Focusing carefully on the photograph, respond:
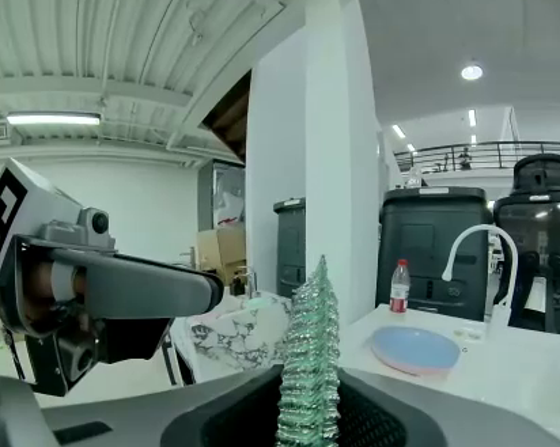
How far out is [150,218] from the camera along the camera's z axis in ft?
11.25

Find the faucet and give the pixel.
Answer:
(511, 254)

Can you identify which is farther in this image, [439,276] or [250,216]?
[250,216]

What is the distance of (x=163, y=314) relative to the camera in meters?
0.09

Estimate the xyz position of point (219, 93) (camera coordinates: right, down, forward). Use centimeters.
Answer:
(-67.9, -145.4, 216.3)

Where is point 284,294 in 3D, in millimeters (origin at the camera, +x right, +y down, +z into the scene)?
(28, 497, 1391)

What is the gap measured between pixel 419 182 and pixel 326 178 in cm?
48.7

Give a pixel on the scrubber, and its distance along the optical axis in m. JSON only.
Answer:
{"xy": [311, 353], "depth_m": 0.063}

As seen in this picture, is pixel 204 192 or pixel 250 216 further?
pixel 204 192

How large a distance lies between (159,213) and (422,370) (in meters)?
4.10

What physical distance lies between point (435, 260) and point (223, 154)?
3735 millimetres

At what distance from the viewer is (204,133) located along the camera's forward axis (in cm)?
305.8

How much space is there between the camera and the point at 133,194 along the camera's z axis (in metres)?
3.29

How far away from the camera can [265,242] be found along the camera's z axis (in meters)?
1.59

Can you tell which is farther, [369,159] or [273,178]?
[273,178]

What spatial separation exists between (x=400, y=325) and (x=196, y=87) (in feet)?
9.73

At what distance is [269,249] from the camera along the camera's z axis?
1589mm

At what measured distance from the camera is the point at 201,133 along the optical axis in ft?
9.99

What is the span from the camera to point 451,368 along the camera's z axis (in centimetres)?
32.5
